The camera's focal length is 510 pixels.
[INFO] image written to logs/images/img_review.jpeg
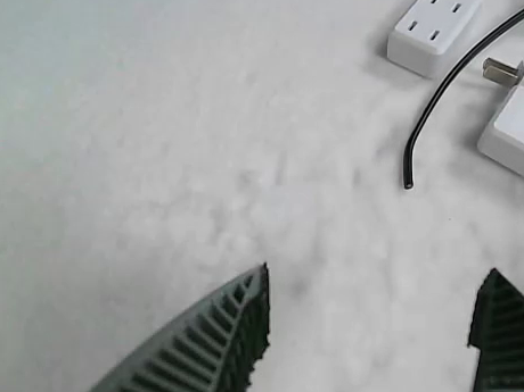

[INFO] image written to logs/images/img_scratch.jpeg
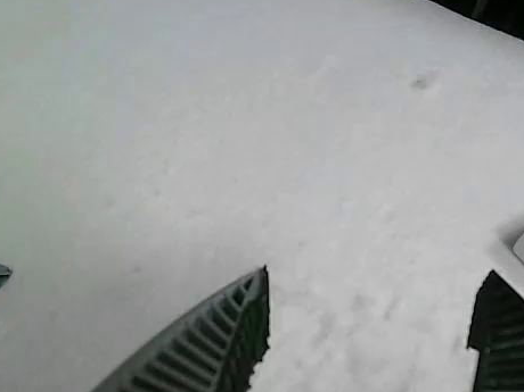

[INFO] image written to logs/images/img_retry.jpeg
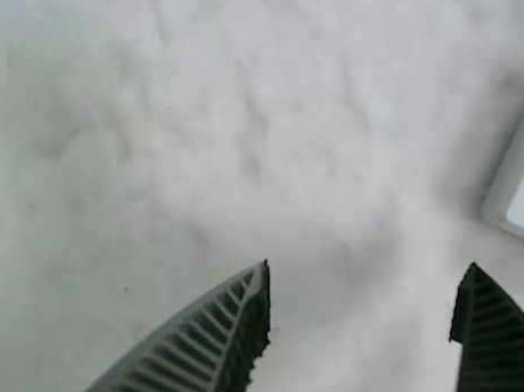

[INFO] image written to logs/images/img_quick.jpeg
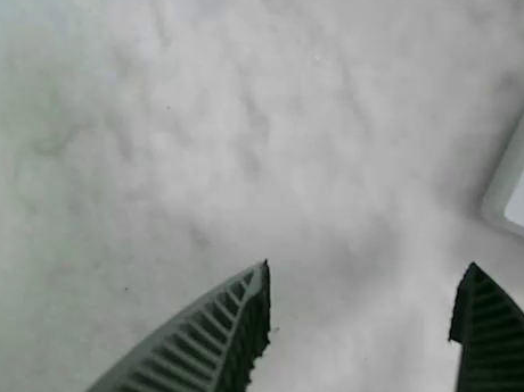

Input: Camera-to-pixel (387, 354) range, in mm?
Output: That's 147 mm.
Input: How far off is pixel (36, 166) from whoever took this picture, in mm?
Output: 178 mm or so.
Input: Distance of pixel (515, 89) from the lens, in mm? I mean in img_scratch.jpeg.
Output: It's 373 mm away.
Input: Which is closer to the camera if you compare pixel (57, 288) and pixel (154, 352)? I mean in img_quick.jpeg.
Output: Pixel (154, 352), I think.
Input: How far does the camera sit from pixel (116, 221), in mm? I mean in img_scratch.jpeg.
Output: Roughly 274 mm from the viewpoint.
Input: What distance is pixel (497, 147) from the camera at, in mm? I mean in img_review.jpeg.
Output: Maybe 213 mm.
